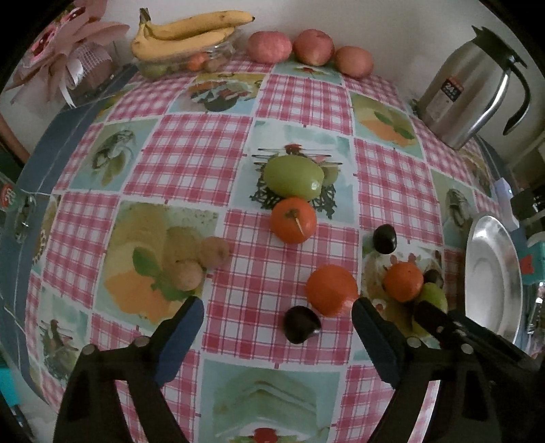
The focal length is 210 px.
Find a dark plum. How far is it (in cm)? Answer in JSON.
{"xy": [301, 324], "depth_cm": 14.0}
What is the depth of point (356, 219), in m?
0.190
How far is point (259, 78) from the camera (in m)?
0.248
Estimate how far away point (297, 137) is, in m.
0.215
